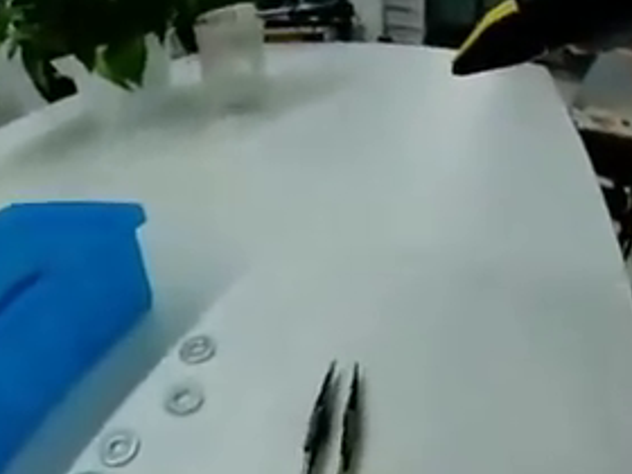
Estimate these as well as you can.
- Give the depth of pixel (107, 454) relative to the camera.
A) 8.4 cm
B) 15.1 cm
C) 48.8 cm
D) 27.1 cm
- B
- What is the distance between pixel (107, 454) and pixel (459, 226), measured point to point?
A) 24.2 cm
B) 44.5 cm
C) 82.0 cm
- A
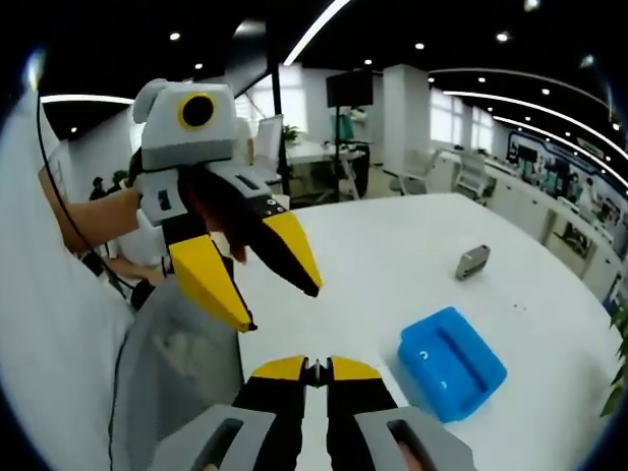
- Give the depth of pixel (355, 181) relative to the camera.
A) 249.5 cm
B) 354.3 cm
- A
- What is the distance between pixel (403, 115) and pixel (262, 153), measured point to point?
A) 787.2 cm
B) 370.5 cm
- B
